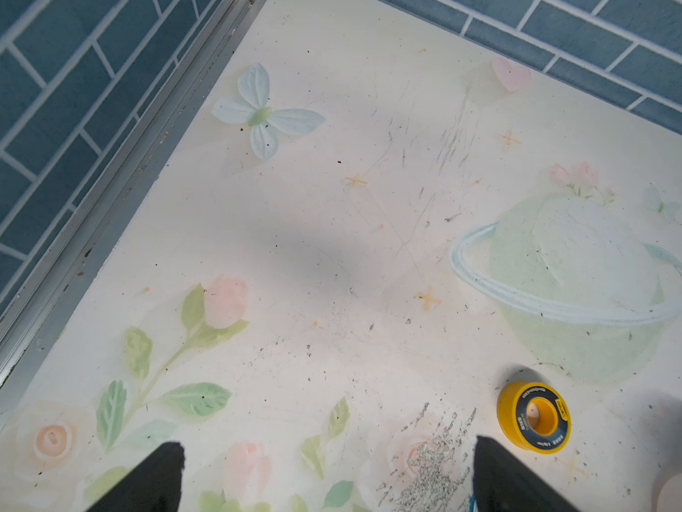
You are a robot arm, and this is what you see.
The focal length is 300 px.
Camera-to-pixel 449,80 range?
39.8 cm
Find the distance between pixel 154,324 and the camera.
25.2 cm
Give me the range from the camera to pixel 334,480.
23.6 cm
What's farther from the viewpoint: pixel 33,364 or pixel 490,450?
pixel 33,364
